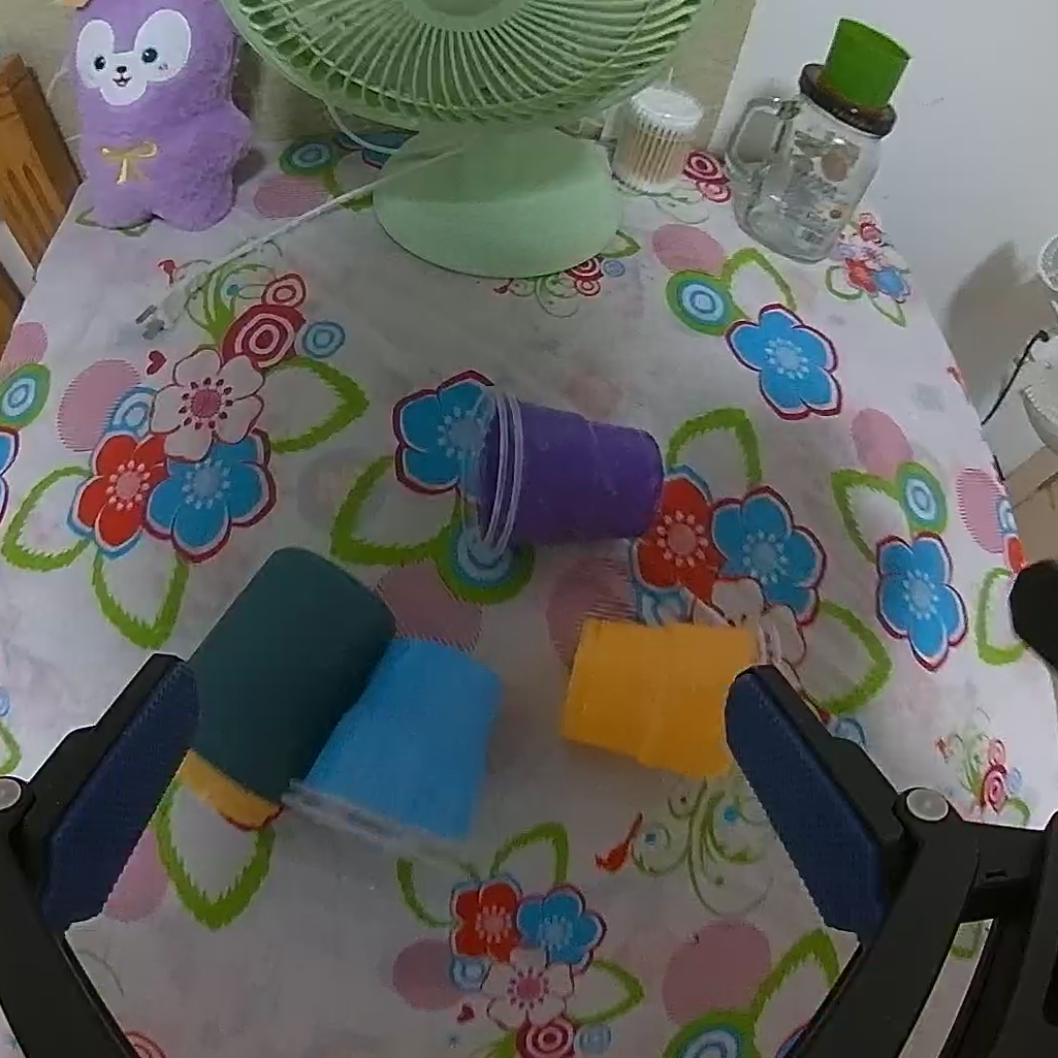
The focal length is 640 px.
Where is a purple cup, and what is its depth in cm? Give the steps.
Position in the image: (557, 473)
Endpoints: (561, 542), (579, 415)
Size in pixels = sqrt((579 - 561)**2 + (542 - 415)**2) = 128 px
Real size ~ 5.6 cm
Distance = focal length * real size / size in pixels = 640 * 5.6 / 128 = 28.0 cm
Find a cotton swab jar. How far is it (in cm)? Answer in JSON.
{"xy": [661, 119], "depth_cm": 38.2}
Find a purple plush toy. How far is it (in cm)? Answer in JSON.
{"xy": [156, 44], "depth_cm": 30.1}
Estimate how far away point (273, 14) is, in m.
0.219
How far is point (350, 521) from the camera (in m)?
0.316
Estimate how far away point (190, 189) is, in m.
0.382
